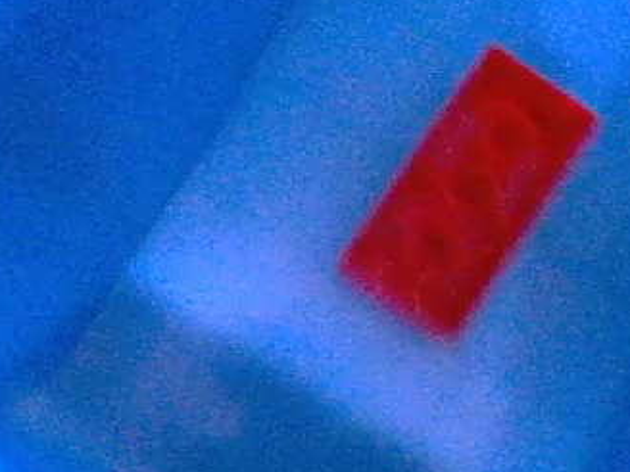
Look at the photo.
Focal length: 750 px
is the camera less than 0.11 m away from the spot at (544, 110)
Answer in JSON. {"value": false}
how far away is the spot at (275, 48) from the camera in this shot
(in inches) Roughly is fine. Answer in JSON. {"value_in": 8}
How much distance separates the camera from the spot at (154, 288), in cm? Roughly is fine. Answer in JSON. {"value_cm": 19}
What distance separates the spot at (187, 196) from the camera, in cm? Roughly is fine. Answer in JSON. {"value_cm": 19}
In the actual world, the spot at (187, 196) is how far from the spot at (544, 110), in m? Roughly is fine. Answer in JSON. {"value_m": 0.09}
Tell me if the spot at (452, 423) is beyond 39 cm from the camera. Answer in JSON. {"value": false}
